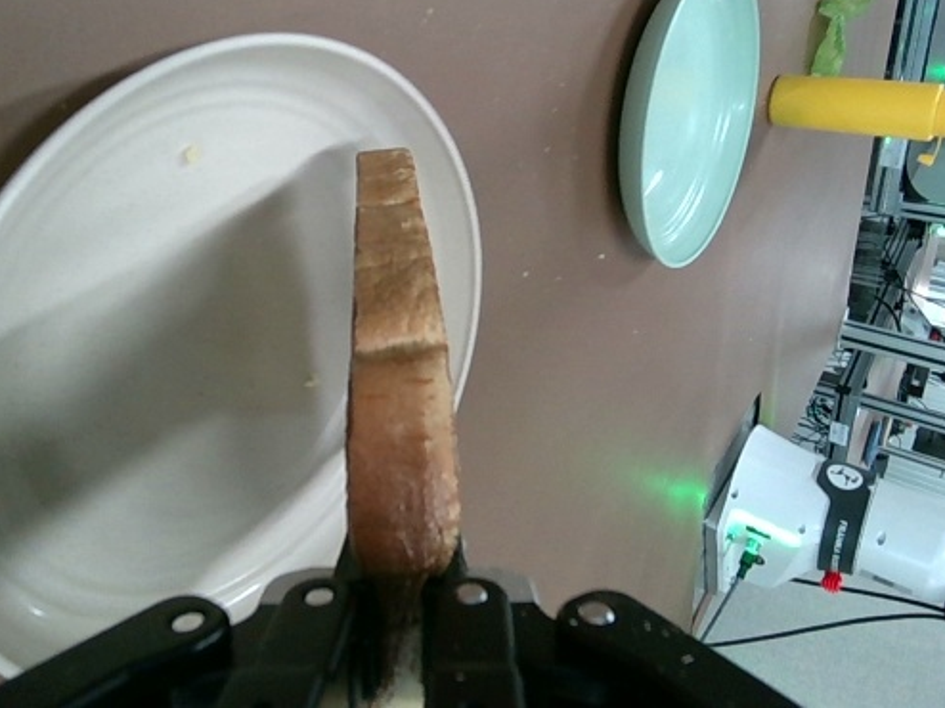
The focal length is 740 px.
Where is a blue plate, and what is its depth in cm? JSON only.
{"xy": [691, 87], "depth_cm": 52.9}
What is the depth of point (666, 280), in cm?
58.8
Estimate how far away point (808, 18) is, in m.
0.768
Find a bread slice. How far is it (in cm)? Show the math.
Location: (402, 486)
Endpoints: (352, 364), (448, 364)
Span in pixels = 448 - 352 = 96 px
Physical span ≈ 1.6 cm
Distance from the camera = focal length × physical span / span in pixels = 740 × 1.6 / 96 = 12.3 cm
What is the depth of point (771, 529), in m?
0.859
